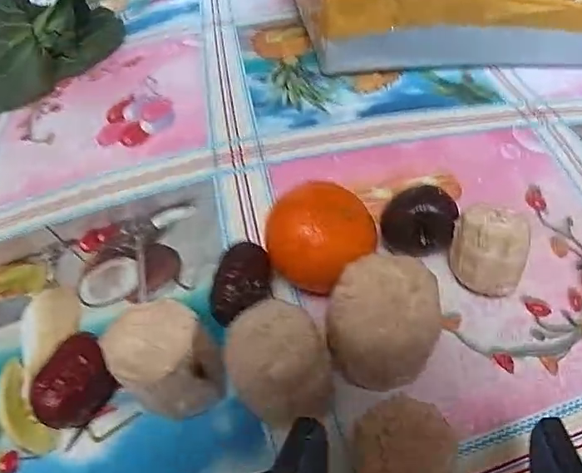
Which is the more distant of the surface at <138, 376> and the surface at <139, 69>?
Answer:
surface at <139, 69>
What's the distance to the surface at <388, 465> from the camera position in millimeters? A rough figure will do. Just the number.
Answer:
112
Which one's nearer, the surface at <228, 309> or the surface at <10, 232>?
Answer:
surface at <228, 309>
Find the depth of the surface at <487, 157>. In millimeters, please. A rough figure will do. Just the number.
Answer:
206
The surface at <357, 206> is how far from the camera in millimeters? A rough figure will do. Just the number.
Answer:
157
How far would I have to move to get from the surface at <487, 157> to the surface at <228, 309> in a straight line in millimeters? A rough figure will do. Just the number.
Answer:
129
